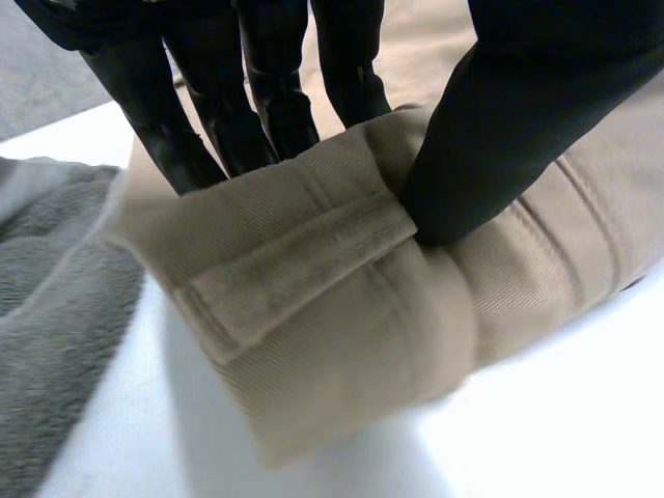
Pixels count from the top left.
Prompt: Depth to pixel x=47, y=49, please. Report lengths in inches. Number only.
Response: 18.6

